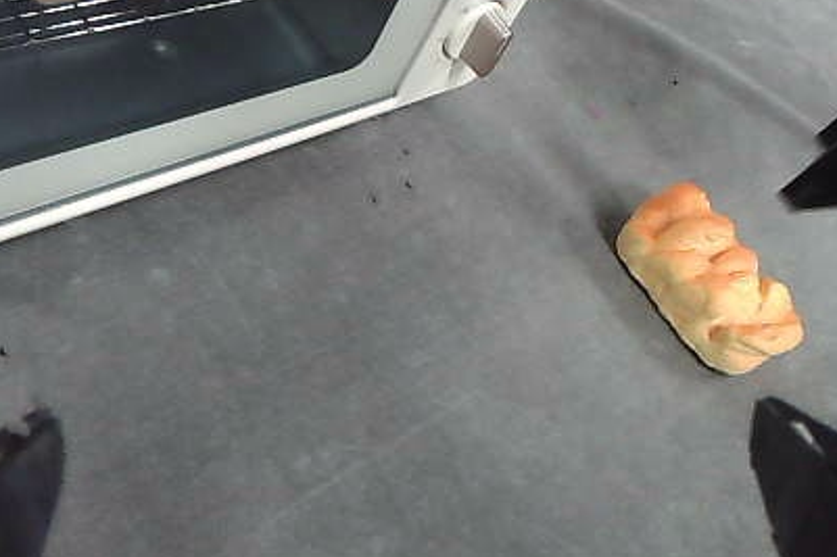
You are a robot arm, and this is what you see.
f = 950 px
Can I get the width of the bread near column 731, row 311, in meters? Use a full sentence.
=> The bread near column 731, row 311 is roughly 0.059m across.
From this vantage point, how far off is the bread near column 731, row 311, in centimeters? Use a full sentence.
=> The bread near column 731, row 311 appears at a camera distance of 48.7cm.
